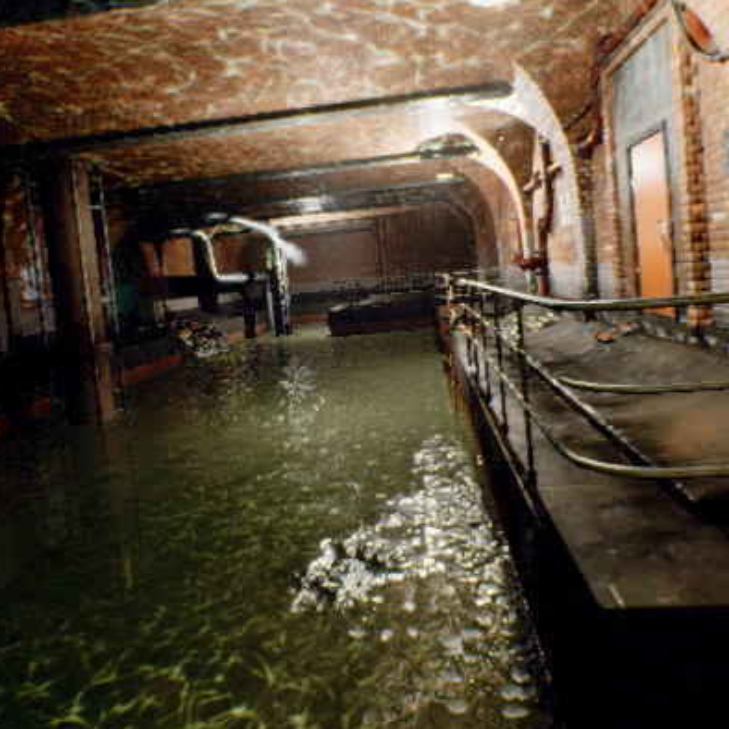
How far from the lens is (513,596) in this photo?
512cm

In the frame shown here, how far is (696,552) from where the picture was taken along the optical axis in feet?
10.3

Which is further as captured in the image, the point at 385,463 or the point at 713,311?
the point at 385,463

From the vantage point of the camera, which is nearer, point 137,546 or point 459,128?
point 459,128

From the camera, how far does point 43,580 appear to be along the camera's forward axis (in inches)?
529

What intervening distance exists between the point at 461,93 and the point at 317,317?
2917cm

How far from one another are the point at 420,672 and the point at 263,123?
935 centimetres

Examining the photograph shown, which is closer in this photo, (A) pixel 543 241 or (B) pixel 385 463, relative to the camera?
(A) pixel 543 241

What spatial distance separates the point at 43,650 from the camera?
459 inches

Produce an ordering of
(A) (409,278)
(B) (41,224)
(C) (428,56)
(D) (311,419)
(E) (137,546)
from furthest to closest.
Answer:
(A) (409,278) > (D) (311,419) > (B) (41,224) > (E) (137,546) > (C) (428,56)

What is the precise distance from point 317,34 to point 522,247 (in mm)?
10070

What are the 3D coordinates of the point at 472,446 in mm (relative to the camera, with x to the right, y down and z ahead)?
(1625, 1194, 9186)

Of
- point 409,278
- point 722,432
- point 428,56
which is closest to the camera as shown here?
point 722,432

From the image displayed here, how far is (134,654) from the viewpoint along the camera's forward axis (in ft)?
38.4

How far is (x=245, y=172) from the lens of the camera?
1472 cm

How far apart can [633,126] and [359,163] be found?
8.31 m

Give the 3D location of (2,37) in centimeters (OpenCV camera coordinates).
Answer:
(-415, -376, 632)

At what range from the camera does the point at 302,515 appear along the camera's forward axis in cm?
1800

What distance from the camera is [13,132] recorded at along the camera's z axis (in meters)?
9.61

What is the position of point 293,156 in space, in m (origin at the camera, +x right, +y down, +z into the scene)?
(-1.75, -5.12, 13.96)

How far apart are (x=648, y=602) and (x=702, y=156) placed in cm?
482

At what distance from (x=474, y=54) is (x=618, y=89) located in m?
2.16

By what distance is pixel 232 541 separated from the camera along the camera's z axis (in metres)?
16.2
